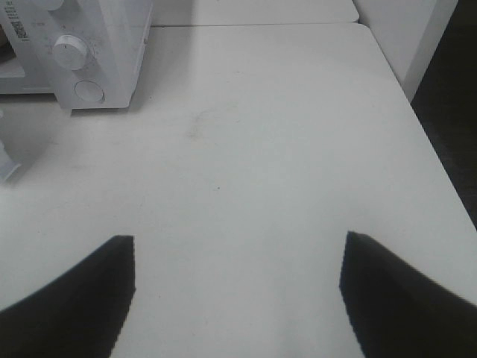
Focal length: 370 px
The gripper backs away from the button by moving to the right.
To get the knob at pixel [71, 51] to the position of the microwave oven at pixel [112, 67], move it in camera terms 0.034 metres right, 0.009 metres down and 0.037 metres forward.
